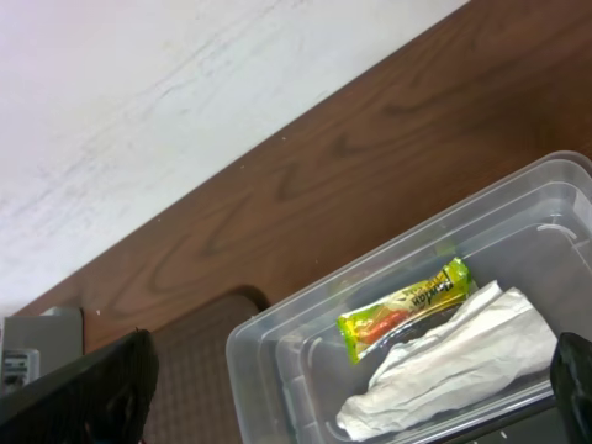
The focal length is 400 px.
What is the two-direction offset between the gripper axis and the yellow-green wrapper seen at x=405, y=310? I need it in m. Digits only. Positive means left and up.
-0.048, -0.151

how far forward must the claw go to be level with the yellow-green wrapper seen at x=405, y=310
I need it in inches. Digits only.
8.7

